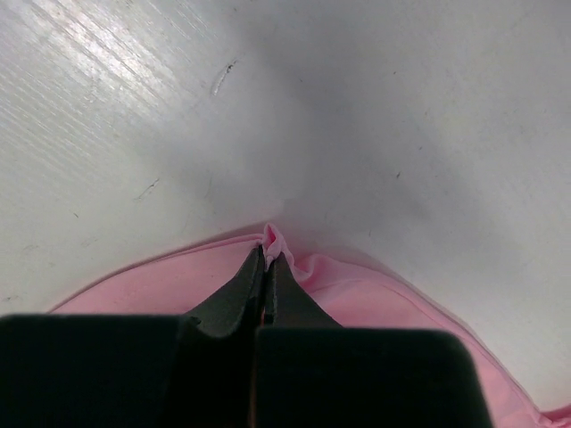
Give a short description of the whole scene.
Two black gripper fingers reach in from the bottom and pinch a fold of pink fabric. The fabric lies on a pale grey surface with a few scuffs and dark marks, and the rest of the surface is empty.
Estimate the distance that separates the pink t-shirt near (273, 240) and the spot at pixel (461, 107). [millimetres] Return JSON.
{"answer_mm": 93}
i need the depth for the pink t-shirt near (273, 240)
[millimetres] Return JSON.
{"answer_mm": 159}
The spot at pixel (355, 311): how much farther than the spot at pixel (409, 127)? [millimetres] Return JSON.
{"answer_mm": 59}
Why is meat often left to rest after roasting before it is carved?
Resting helps the meat keep more of its juices when it is cut.
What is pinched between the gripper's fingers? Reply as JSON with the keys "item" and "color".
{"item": "cloth", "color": "pink"}
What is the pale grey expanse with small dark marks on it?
A flat work surface
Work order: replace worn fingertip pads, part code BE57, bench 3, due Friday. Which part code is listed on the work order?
BE57
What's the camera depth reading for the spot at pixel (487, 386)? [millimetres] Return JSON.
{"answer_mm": 268}
